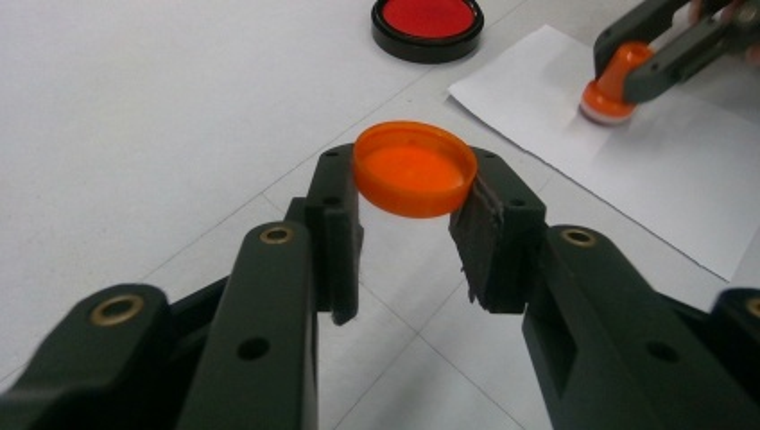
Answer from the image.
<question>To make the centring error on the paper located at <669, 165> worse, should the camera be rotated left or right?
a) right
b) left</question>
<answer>b)</answer>
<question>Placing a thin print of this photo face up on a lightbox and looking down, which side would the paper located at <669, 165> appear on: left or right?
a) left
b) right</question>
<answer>b)</answer>
